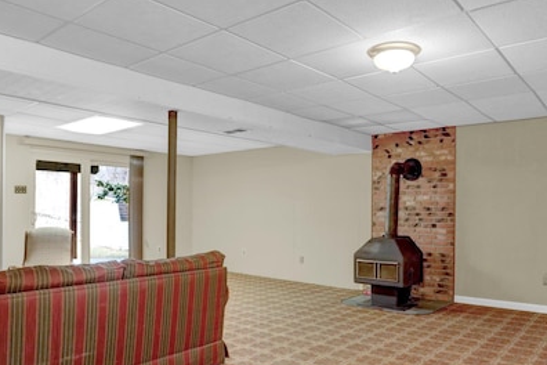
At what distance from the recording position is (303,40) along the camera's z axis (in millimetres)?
3193

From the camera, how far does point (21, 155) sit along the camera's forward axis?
7506 mm

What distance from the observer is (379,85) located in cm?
415

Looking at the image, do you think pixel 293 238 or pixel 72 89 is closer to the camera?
pixel 72 89

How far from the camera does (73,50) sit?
359 centimetres

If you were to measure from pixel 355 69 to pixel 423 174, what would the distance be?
9.55 feet

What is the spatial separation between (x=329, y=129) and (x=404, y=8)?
3.34 meters

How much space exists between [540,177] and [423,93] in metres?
2.11

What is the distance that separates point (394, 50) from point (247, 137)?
3.23 m

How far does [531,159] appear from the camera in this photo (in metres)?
5.25

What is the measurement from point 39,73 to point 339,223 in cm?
471

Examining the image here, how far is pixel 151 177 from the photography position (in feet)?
30.5

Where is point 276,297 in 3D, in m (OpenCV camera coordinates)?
(0.06, 1.62, 6.11)

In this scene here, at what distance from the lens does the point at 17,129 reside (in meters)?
6.85

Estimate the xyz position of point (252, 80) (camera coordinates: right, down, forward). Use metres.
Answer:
(-0.18, -0.93, 4.19)

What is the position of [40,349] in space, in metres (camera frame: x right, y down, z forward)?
(-1.29, 0.93, 2.54)

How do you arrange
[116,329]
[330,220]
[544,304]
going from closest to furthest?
[116,329]
[544,304]
[330,220]

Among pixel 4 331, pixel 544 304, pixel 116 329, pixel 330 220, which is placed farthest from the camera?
pixel 330 220

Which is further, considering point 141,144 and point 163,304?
point 141,144

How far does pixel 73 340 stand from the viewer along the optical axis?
105 inches

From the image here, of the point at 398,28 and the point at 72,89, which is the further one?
the point at 72,89

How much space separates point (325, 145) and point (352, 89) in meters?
2.14

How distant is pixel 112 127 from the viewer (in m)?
6.49
